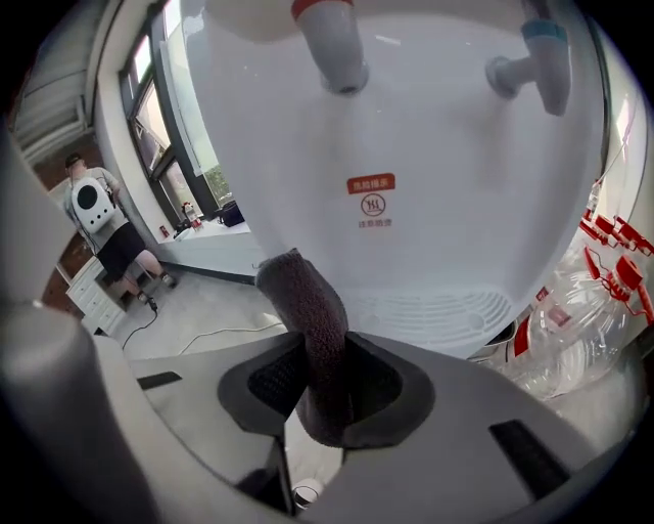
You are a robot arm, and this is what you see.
Operator: What's the camera-distance offset of point (220,235) beyond the dark cloth seen at (305,308)? No need to be exact.
Robot: Depth difference is 0.63 meters.
Operator: Depth to point (372,344), please. No need to be exact.
Robot: It's roughly 0.08 meters from the lens.
Operator: Compute the depth of point (241,311) in camera coordinates. No need to be exact.
Robot: Maybe 0.80 meters.
Operator: What is the distance between the camera and point (315,349)? No need to be exact.
Robot: About 0.09 meters.
Operator: What's the z-distance of point (229,312) from the camera? No need to be exact.
Robot: I'd say 0.81 meters.
Operator: What's the depth to point (197,346)? No need to be exact.
Robot: Close to 0.65 meters.
Operator: What distance separates point (365,340) from the camera? No need to be exact.
Robot: I'd say 0.09 meters.
